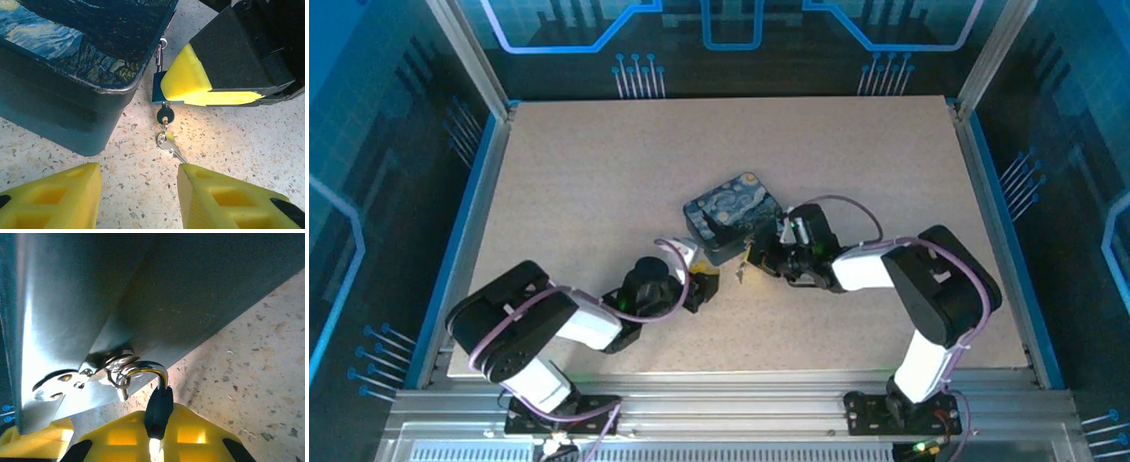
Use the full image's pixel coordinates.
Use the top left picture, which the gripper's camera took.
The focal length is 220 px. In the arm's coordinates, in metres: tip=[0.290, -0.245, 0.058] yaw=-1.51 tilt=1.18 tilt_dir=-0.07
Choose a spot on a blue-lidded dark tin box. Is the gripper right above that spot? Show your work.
Blue-lidded dark tin box: at (42, 90)
Going straight down, the gripper lands at: (115, 201)
Gap right in the picture ~ -0.048 m
Gap up in the picture ~ 0.030 m
Picture right, in the arm's axes = (cos(yaw), sin(yaw)) = (cos(-1.51), sin(-1.51)) = (0.061, -0.998)
Picture up, in the arm's axes = (-sin(yaw), cos(yaw)) = (0.998, 0.061)
Move = gap right * picture right + gap up * picture up = -0.048 * (0.061, -0.998) + 0.030 * (0.998, 0.061) = (0.027, 0.050) m
Goal = tip + move = (0.290, -0.245) + (0.027, 0.050) = (0.317, -0.195) m
Length of the move = sqrt(0.027**2 + 0.050**2) = 0.057 m
Lined up (within 0.02 m)? 0.057 >= 0.02, so no
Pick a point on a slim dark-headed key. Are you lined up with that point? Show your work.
Slim dark-headed key: at (165, 114)
Going straight down, the gripper lands at: (115, 201)
Gap right in the picture ~ 0.032 m
Gap up in the picture ~ 0.061 m
Picture right, in the arm's axes = (cos(yaw), sin(yaw)) = (cos(-1.51), sin(-1.51)) = (0.061, -0.998)
Picture up, in the arm's axes = (-sin(yaw), cos(yaw)) = (0.998, 0.061)
Move = gap right * picture right + gap up * picture up = 0.032 * (0.061, -0.998) + 0.061 * (0.998, 0.061) = (0.063, -0.028) m
Goal = tip + move = (0.290, -0.245) + (0.063, -0.028) = (0.353, -0.273) m
Length of the move = sqrt(0.063**2 + (-0.028)**2) = 0.069 m
Lined up (within 0.02 m)? 0.069 >= 0.02, so no
